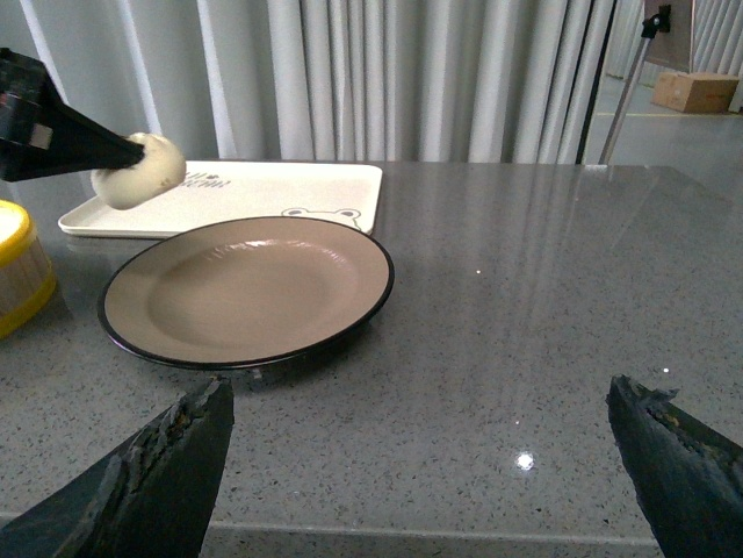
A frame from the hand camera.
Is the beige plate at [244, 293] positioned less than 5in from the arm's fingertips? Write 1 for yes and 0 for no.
0

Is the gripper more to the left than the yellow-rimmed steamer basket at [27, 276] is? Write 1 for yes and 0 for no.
0

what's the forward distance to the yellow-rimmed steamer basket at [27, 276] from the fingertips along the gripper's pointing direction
The yellow-rimmed steamer basket at [27, 276]: 26.9cm.

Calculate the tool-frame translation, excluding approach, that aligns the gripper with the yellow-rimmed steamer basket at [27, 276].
Shift 30.7cm left and 12.2cm down.

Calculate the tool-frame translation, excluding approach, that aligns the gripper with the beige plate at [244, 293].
It's 11.8cm left and 13.5cm down in the gripper's frame.

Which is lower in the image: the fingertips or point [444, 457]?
In the image, point [444, 457] appears lower than the fingertips.

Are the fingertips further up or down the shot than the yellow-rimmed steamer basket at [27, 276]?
The fingertips are further down in the shot.

